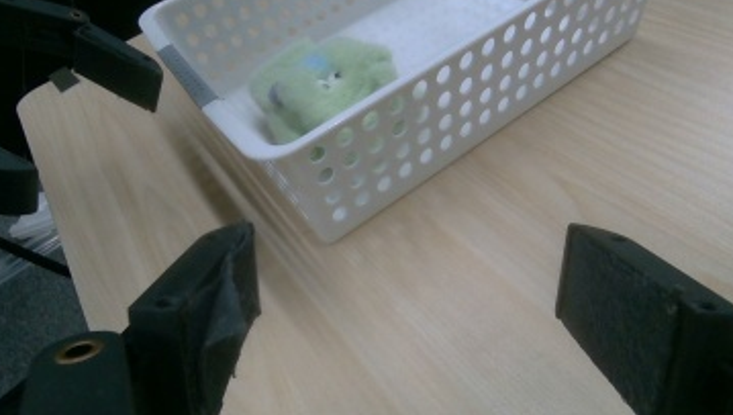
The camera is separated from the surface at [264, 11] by 354 millimeters.
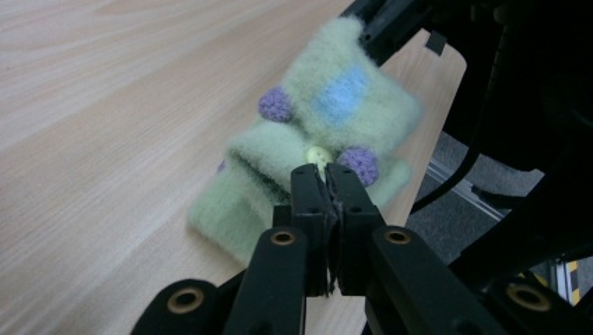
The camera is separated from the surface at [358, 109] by 142 millimeters.
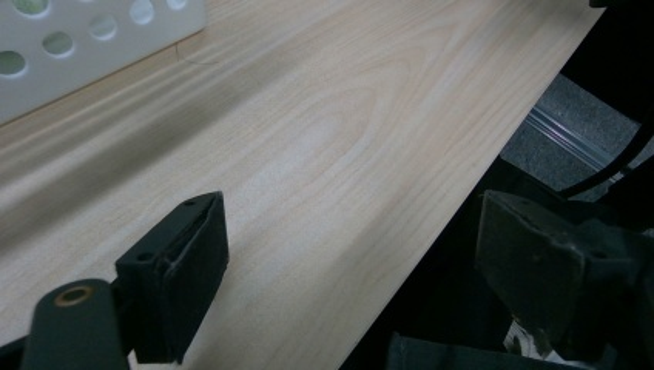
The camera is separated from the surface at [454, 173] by 144 millimeters.
